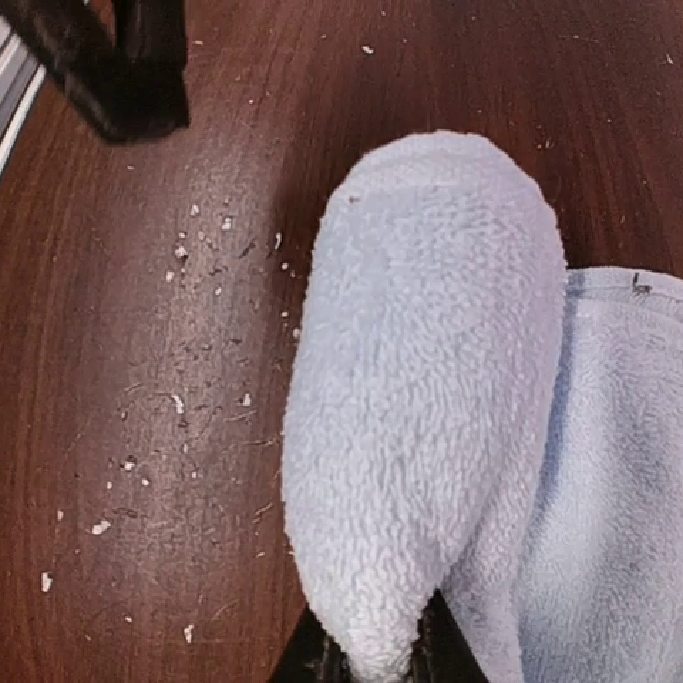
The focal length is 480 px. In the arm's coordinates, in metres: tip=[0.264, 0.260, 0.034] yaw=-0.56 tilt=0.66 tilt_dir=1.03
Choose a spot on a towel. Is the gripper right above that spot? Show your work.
Towel: pixel (507, 420)
Going straight down, the gripper lands at: (377, 596)
Gap right in the image: about 0.020 m
Gap up in the image: about 0.035 m
Image right, in the arm's axes = (cos(yaw), sin(yaw)) = (cos(-0.56), sin(-0.56)) = (0.847, -0.531)
Image up, in the arm's axes = (-sin(yaw), cos(yaw)) = (0.531, 0.847)
Move = gap right * image right + gap up * image up = 0.020 * (0.847, -0.531) + 0.035 * (0.531, 0.847) = (0.036, 0.019) m
Target = tip + move = (0.264, 0.260) + (0.036, 0.019) = (0.300, 0.279) m
Distance to move = sqrt(0.036^2 + 0.019^2) = 0.041 m
Lined up (within 0.02 m)? 0.041 >= 0.02, so no
